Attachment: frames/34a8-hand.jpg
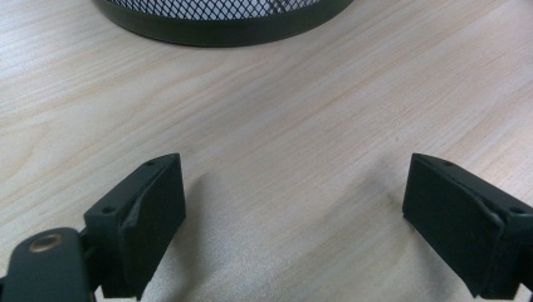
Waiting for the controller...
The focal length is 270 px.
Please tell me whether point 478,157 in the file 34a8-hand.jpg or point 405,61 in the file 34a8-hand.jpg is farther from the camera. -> Point 405,61 in the file 34a8-hand.jpg
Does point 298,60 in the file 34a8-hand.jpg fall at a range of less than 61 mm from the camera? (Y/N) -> N
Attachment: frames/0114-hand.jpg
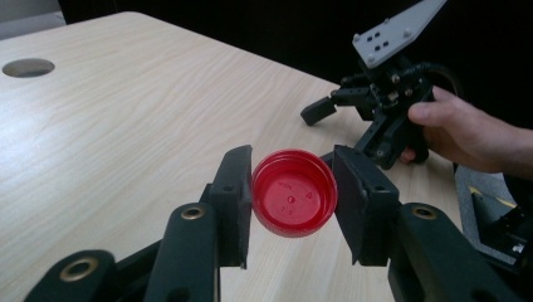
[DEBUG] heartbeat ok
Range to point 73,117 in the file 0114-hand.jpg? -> 280 mm
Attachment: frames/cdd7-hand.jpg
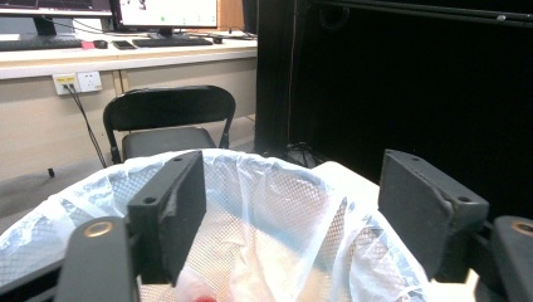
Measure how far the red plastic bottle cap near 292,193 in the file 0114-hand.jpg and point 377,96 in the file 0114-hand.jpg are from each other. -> 216 mm
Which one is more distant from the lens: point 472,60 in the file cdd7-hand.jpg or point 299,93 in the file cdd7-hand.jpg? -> Point 299,93 in the file cdd7-hand.jpg
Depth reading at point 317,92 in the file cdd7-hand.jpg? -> 1686 mm
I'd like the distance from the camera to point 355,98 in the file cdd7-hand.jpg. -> 1514 mm
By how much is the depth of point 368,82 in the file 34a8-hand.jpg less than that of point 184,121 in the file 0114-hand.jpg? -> 175 mm
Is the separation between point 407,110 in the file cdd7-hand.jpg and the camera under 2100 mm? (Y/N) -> Y
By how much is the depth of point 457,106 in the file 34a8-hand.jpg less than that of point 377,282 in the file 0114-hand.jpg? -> 84 mm
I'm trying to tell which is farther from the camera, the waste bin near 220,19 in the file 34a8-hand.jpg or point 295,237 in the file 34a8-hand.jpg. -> The waste bin near 220,19 in the file 34a8-hand.jpg
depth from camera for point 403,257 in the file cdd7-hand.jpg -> 162 mm
